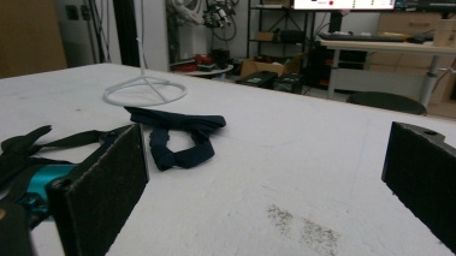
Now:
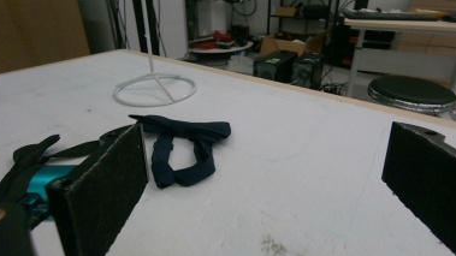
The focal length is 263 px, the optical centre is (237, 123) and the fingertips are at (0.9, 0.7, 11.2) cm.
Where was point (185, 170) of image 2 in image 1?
[185, 151]
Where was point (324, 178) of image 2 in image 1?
[320, 159]
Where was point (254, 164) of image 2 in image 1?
[251, 149]
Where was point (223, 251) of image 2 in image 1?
[230, 219]
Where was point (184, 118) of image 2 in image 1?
[179, 112]
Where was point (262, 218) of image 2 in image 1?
[265, 191]
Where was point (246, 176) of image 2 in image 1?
[244, 158]
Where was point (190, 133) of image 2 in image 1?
[186, 124]
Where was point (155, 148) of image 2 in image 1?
[152, 137]
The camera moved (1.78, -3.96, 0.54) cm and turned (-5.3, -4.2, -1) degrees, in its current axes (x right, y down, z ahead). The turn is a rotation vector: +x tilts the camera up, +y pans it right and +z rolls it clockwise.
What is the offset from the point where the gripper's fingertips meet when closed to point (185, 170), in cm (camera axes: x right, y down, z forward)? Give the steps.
Same point in image 1: (185, 151)
Lens distortion: small
Without the rotation = (185, 151) rotated by (5.3, 4.2, 1) degrees = (205, 126)
Disparity in y = 126 − 170 = -44 px
Pixels from centre = 126 − 123 = 3 px
Depth = (focal length × move down − pixels from centre × move ahead) / disparity = (263 × (-3.96) − 3 × 0.54) / (-44) = (-1041.48 − 1.62) / (-44) = -1043.1 / (-44) = 23.7 cm
Right of the camera = (x − centre x) × depth / focal length = (185 − 237) × 23.7 / 263 = -4.7 cm
Down from the camera = (y − centre y) × depth / focal length = (170 − 123) × 23.7 / 263 = 4.2 cm
From the fingertips = (right, down, depth) − fingertips = (-4.7, 4.2, 23.7) − (0.9, 0.7, 11.2) = (-5.6, 3.5, 12.5) cm
Between the fingers? no
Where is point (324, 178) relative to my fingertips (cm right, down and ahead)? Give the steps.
Same point in image 1: (320, 159)
Lens distortion: small
Without the rotation = (320, 159) rotated by (5.3, 4.2, 1) degrees = (340, 137)
Disparity in y = 137 − 178 = -41 px
Pixels from centre = 137 − 123 = 14 px
Depth = (focal length × move down − pixels from centre × move ahead) / disparity = (263 × (-3.96) − 14 × 0.54) / (-41) = (-1041.48 − 7.56) / (-41) = -1049.04 / (-41) = 25.6 cm
Right of the camera = (x − centre x) × depth / focal length = (324 − 237) × 25.6 / 263 = 8.5 cm
Down from the camera = (y − centre y) × depth / focal length = (178 − 123) × 25.6 / 263 = 5.4 cm
From the fingertips = (right, down, depth) − fingertips = (8.5, 5.4, 25.6) − (0.9, 0.7, 11.2) = (7.6, 4.7, 14.4) cm
Between the fingers? no
